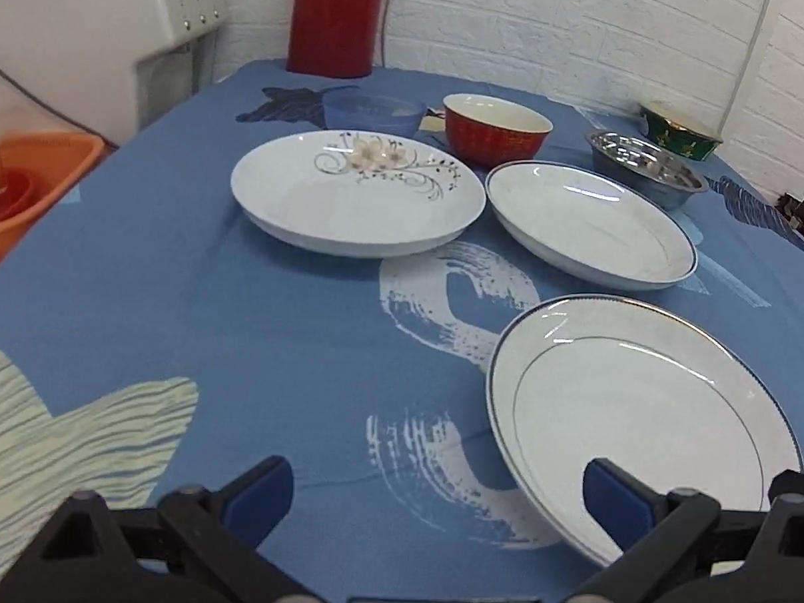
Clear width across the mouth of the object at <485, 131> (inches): 3.9
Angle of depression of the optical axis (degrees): 38
